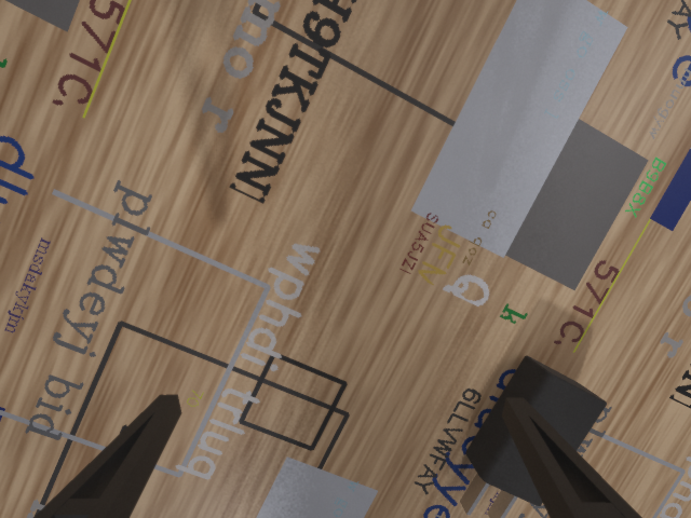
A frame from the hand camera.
Compute the left/right, up/down and forward/back components of the move to the plug, in the hand frame.
a: right 2.1in, down 1.5in, forward 0.8in
b: left 2.1in, down 1.5in, forward 0.8in
c: left 2.1in, up 1.5in, forward 0.8in
d: right 2.1in, up 1.5in, forward 0.8in
a
Compute the left/right, up/down and forward/back components of the move to pixel (499, 482), in the hand frame.
a: right 2.1in, up 1.9in, forward 0.6in
b: right 2.1in, down 1.9in, forward 0.6in
c: left 2.1in, down 1.9in, forward 0.6in
d: left 2.1in, up 1.9in, forward 0.6in
b
Compute the left/right, up/down and forward/back components of the move to pixel (56, 202), in the hand frame.
a: right 3.5in, up 1.7in, forward 1.6in
b: right 3.5in, down 1.7in, forward 1.6in
c: left 3.5in, up 1.7in, forward 1.6in
d: left 3.5in, down 1.7in, forward 1.6in
c
how far left-right is pixel (429, 356) relative to the hand
a: left 1.2in
b: right 1.2in
b
